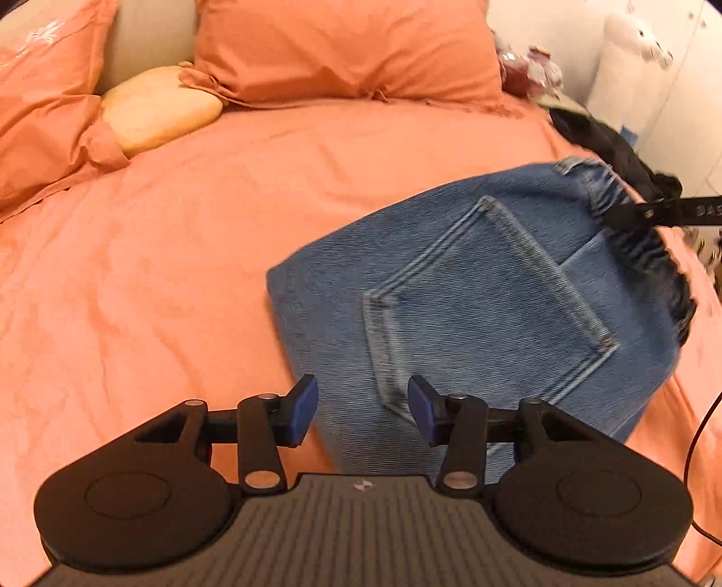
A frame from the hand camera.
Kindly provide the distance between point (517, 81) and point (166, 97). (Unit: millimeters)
759
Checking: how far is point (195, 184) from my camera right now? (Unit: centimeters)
34.4
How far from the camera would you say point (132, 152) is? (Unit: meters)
0.371
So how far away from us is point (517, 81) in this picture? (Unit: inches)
25.2
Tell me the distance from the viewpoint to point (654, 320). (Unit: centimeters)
18.7
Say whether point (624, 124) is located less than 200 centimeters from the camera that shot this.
yes
